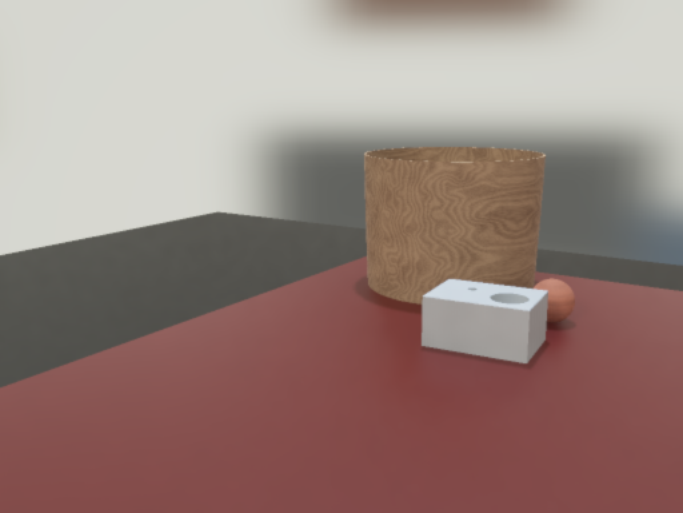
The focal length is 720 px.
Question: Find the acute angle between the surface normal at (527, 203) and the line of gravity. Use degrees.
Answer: 88°

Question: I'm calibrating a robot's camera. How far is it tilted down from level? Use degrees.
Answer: 13°

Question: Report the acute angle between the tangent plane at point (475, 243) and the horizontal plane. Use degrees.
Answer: 88°

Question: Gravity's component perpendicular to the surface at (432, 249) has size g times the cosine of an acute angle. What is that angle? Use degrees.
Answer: 88°

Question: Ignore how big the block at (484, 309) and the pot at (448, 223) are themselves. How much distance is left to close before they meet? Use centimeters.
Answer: 4.1 cm

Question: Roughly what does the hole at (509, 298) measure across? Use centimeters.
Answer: 2.3 cm

